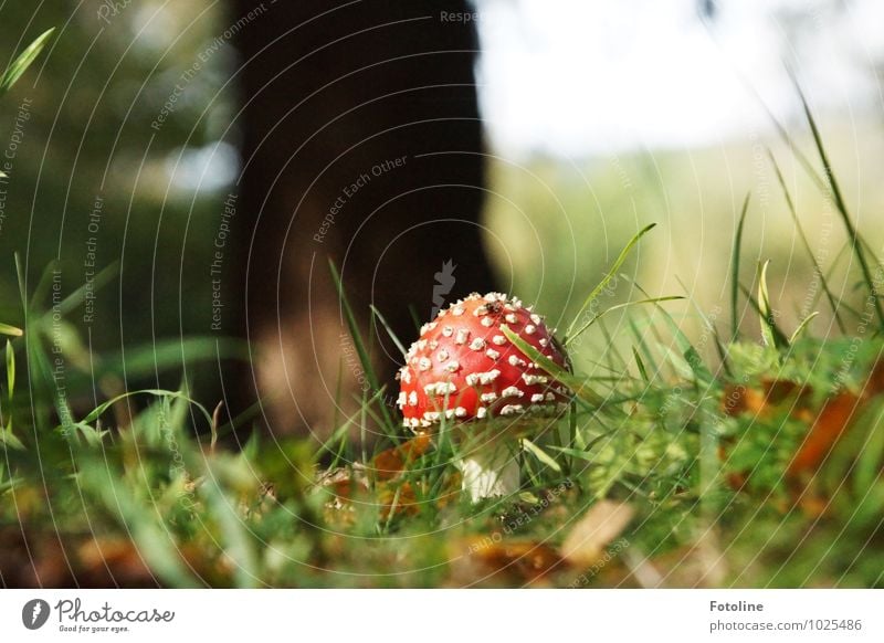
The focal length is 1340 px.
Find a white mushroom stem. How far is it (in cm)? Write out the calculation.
Pixel: (490, 472)
Opposite edges: (463, 480), (517, 465)
Size in the image = √((517 - 463)² + (480 - 465)²) = 56 px
Real size ≈ 2.4 cm
Depth = focal length × real size / size in the image = 1340 × 2.4 / 56 = 57.4 cm
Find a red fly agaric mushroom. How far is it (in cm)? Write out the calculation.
Pixel: (481, 383)
Opposite edges: (476, 293), (485, 496)
Size in the image = √((485 - 476)² + (496 - 293)²) = 203 px
Real size ≈ 8.8 cm
Depth = focal length × real size / size in the image = 1340 × 8.8 / 203 = 58.1 cm
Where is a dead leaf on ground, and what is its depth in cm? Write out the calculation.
Pixel: (506, 560)
Opposite edges: (458, 559), (566, 561)
Size in the image = √((566 - 458)² + (561 - 559)²) = 108 px
Real size ≈ 3.9 cm
Depth = focal length × real size / size in the image = 1340 × 3.9 / 108 = 48.4 cm
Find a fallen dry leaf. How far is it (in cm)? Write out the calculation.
Pixel: (596, 531)
Opposite edges: (567, 560), (625, 504)
Size in the image = √((625 - 567)² + (560 - 504)²) = 81 px
Real size ≈ 2.9 cm
Depth = focal length × real size / size in the image = 1340 × 2.9 / 81 = 48.0 cm
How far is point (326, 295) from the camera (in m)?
0.722
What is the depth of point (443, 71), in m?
0.745
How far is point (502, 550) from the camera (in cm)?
48.0
